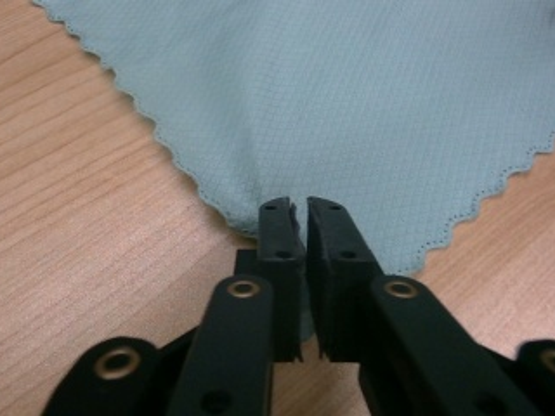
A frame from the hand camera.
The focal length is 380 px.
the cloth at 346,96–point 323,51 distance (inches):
1
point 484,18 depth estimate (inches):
6
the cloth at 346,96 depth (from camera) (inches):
5
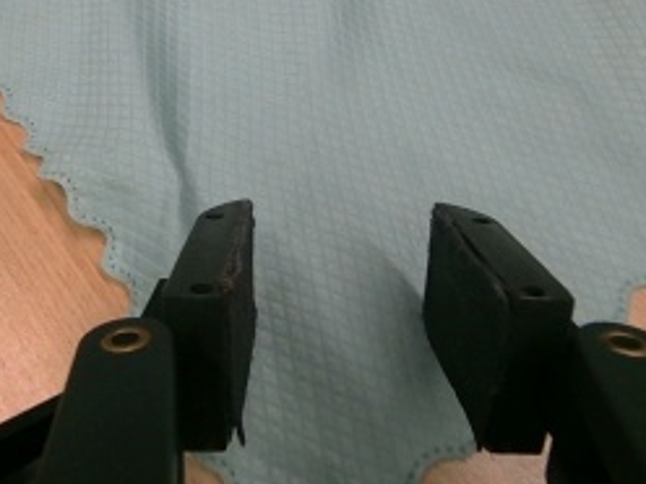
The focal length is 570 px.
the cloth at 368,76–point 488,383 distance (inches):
4
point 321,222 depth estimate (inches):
5
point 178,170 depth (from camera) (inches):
5
